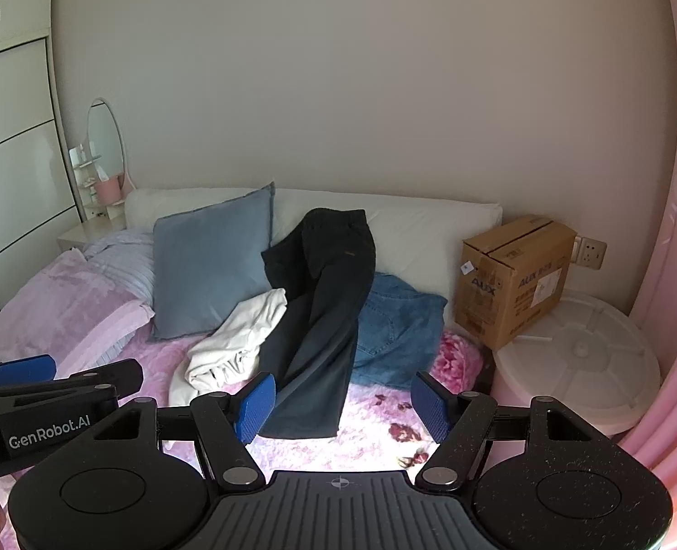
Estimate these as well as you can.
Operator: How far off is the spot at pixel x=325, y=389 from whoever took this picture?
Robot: 62.8 cm.
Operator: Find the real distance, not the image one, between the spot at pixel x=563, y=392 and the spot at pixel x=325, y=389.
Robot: 50.0 cm.
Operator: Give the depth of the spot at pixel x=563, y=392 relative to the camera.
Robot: 55.6 cm.
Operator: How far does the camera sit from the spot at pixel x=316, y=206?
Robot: 90.0 cm.
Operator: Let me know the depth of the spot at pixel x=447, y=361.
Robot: 70.2 cm.
